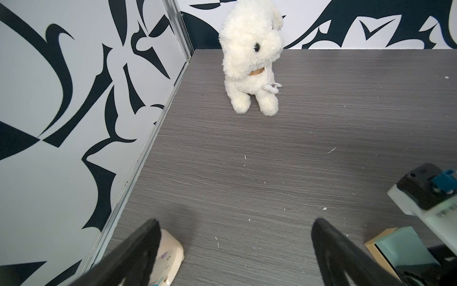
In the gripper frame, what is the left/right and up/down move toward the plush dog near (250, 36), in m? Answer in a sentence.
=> The alignment correction needed for the plush dog near (250, 36) in the gripper's frame is 0.028m to the right and 0.108m up.
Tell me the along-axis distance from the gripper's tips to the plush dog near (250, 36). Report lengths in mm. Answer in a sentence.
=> Moving straight along its axis, the tool tip reaches the level of the plush dog near (250, 36) after 238mm.
